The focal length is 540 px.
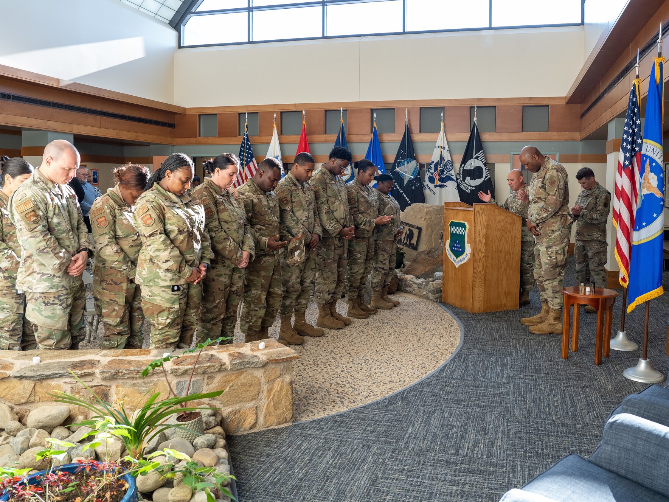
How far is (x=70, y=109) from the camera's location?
9623 millimetres

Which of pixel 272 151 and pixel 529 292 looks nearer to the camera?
pixel 529 292

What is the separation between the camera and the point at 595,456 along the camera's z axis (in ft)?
5.91

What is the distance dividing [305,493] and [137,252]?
196 cm

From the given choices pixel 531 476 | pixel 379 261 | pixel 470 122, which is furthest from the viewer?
pixel 470 122

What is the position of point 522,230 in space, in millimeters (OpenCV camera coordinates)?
(2173, -240, 6182)

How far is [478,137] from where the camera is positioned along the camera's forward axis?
34.0 ft

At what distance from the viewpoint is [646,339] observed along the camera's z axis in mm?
3744

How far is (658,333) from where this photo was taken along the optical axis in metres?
4.86

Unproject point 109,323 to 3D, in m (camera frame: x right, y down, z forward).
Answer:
(-1.43, 0.46, 3.48)

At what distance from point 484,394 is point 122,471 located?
7.54ft

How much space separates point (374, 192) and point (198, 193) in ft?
8.72

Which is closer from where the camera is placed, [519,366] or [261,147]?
[519,366]

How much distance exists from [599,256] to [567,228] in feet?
5.23

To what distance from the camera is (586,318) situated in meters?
5.55

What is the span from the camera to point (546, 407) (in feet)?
10.5

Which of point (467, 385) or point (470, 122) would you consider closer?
point (467, 385)

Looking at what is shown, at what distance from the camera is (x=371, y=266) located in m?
5.95

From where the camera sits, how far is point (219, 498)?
216 centimetres

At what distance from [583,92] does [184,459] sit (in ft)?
29.9

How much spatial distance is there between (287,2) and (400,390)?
1017 centimetres

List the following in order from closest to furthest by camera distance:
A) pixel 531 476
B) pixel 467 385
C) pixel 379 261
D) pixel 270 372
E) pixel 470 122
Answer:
pixel 531 476 < pixel 270 372 < pixel 467 385 < pixel 379 261 < pixel 470 122

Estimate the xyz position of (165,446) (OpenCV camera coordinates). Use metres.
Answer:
(-0.76, 0.88, 2.43)
